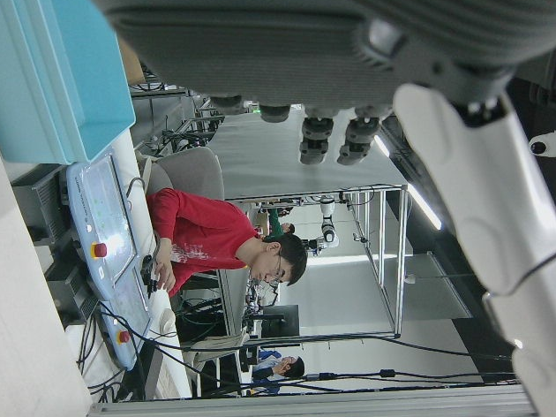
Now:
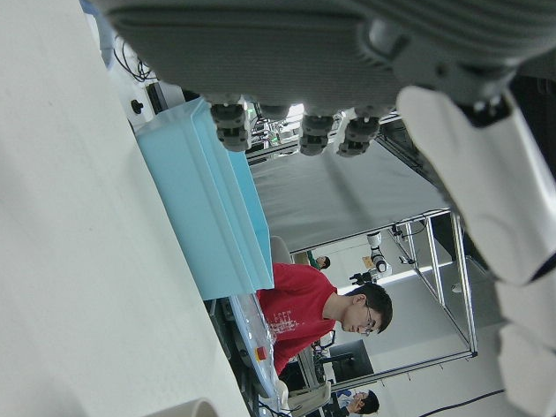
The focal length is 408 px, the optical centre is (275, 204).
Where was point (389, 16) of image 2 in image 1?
on the gripper
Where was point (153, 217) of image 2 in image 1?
out of view
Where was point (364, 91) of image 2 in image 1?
on the gripper
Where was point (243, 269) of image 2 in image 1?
[51, 131]
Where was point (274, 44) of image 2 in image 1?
on the gripper
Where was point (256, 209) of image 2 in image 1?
[120, 93]
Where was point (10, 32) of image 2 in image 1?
out of view
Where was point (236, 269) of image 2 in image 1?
[44, 128]
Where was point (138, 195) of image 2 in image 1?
out of view
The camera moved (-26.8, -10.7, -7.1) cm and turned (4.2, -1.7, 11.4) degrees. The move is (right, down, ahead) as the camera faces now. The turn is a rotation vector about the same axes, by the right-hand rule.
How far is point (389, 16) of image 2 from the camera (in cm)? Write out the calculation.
Match in image 1: it moves with the camera, so can't triangulate
Depth ~ 6.3 cm
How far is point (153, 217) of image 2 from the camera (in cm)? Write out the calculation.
Match in image 1: out of view, so can't triangulate
Depth ~ 57.7 cm
